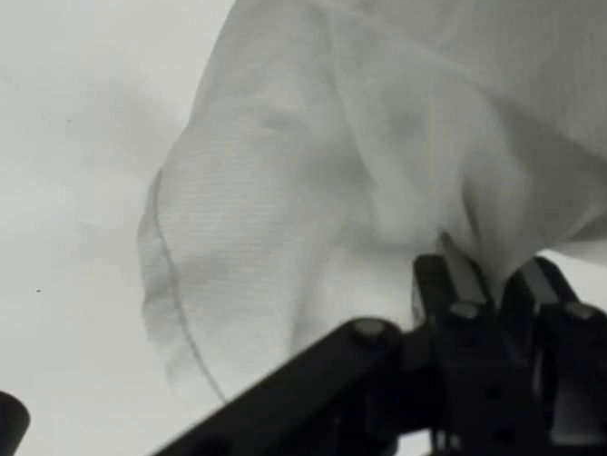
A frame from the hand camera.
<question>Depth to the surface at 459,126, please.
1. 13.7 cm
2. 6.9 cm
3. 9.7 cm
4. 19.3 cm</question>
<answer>1</answer>
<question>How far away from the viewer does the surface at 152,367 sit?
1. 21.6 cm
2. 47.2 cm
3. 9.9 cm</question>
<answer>2</answer>
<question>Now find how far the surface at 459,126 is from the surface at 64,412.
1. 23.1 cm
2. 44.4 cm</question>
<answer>2</answer>
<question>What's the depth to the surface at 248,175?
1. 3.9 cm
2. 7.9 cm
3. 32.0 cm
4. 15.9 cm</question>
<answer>4</answer>
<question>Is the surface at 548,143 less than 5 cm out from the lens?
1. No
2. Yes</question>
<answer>1</answer>
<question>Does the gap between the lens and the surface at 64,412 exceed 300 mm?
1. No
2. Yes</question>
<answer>2</answer>
